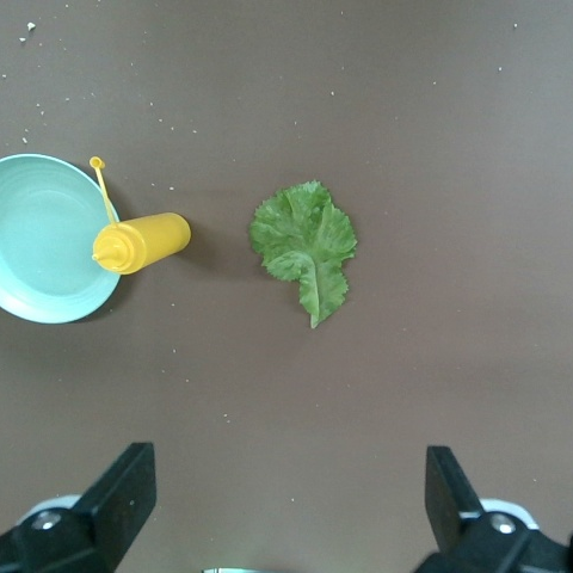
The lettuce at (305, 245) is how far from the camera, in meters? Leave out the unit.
0.543

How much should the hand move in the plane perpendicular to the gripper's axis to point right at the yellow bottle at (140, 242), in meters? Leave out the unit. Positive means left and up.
(0.154, 0.071)

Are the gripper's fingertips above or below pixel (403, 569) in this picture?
above

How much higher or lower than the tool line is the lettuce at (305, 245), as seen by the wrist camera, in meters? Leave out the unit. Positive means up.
0.066

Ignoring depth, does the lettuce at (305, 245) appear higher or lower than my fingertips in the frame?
higher

